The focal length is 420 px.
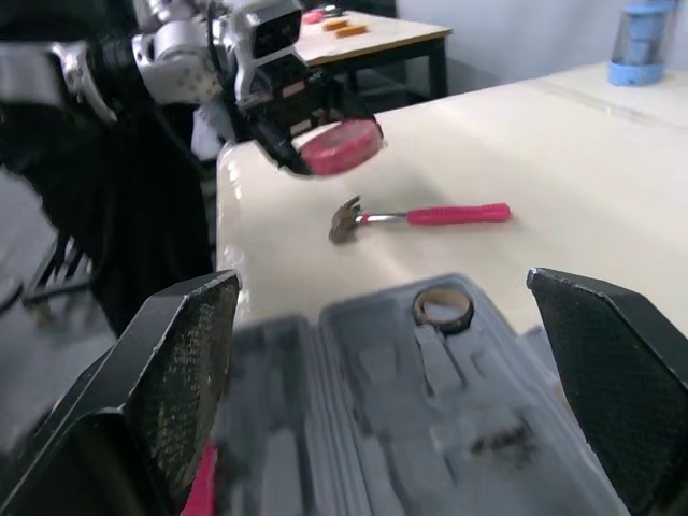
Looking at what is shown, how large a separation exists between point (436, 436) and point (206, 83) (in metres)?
0.349

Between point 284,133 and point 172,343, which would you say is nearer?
point 172,343

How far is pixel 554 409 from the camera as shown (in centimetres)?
23.5

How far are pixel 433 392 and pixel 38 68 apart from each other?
42.1 centimetres

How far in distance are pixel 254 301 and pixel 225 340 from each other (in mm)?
291

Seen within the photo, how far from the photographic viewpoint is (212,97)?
0.397 metres

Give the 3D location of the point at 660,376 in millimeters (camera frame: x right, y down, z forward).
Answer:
(45, 17, 60)

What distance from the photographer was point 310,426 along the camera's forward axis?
249mm

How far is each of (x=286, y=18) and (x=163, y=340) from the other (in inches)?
11.40

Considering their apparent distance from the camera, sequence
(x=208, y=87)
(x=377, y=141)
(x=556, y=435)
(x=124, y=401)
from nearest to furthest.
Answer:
(x=124, y=401) → (x=556, y=435) → (x=377, y=141) → (x=208, y=87)

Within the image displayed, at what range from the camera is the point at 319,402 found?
10.27 inches

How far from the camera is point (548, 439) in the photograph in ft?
0.735

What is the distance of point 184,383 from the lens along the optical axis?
0.223 ft

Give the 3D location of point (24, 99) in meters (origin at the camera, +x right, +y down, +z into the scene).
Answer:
(-0.278, -0.137, 0.359)

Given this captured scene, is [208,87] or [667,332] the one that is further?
[208,87]

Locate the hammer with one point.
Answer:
(420, 218)

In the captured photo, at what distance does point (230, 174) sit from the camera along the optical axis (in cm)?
66.7

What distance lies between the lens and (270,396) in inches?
10.80
